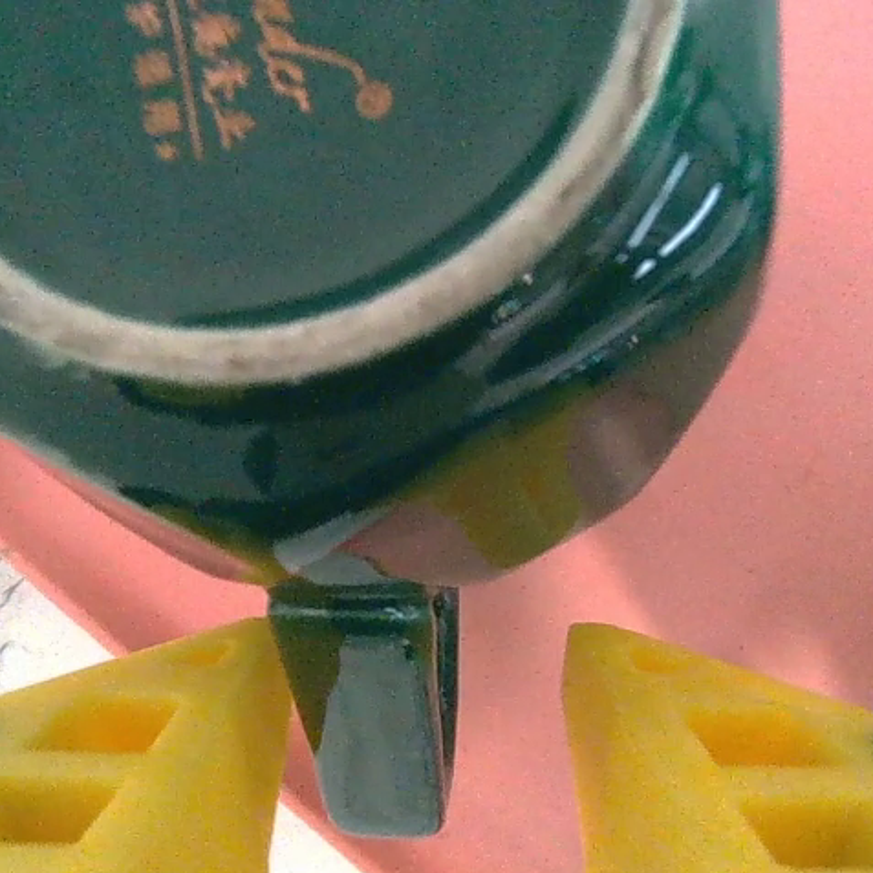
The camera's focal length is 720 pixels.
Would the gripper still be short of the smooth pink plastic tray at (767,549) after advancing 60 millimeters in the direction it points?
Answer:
nope
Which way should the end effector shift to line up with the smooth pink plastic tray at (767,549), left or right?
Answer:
right
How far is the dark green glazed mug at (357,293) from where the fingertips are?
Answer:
2.6 inches
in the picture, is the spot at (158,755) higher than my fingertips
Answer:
nope
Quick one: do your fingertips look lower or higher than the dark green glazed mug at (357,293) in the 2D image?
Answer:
lower
